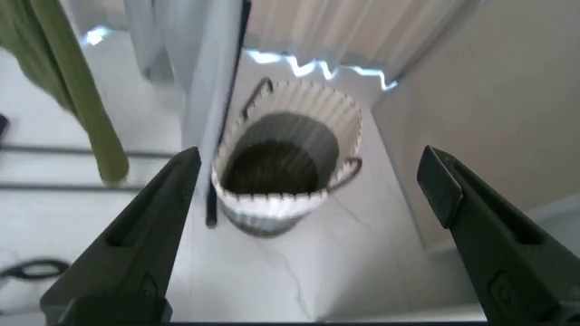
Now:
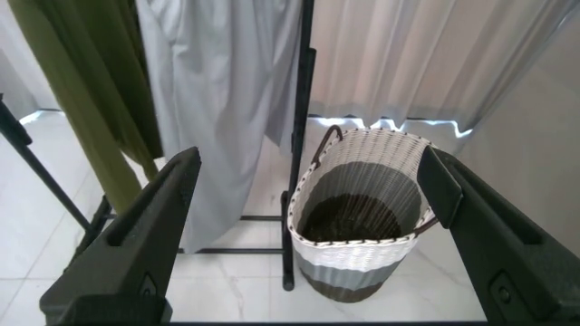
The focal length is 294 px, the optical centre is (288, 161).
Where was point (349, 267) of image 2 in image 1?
[267, 216]
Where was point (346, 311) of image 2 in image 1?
[262, 245]
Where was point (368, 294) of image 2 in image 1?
[282, 232]
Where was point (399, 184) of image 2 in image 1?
[322, 135]
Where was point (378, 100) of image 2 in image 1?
[314, 42]
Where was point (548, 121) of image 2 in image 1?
[454, 90]
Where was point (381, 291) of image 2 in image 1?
[294, 229]
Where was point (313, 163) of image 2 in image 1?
[241, 116]
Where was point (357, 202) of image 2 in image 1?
[282, 149]
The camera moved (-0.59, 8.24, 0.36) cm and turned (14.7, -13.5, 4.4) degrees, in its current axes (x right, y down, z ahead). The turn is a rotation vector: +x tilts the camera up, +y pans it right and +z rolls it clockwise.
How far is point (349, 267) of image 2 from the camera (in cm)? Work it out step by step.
Match in image 1: (267, 216)
Lens distortion: small
With the camera's turn undone = (267, 216) rotated by (-14.7, 13.5, -4.4) degrees = (346, 300)
Shift in y = 300 - 267 = 33 px
Pixels from centre = 300 - 161 = 139 px
Depth = (focal length × move down - pixels from centre × move ahead) / shift = (294 × 8.24 - 139 × 0.36) / 33 = (2422.56 - 50.04) / 33 = 2372.52 / 33 = 71.9 cm
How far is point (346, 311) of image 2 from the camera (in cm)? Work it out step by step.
Match in image 1: (262, 245)
Lens distortion: small
With the camera's turn undone = (262, 245) rotated by (-14.7, 13.5, -4.4) degrees = (344, 336)
Shift in y = 336 - 311 = 25 px
Pixels from centre = 336 - 161 = 175 px
Depth = (focal length × move down - pixels from centre × move ahead) / shift = (294 × 8.24 - 175 × 0.36) / 25 = (2422.56 - 63) / 25 = 2359.56 / 25 = 94.4 cm
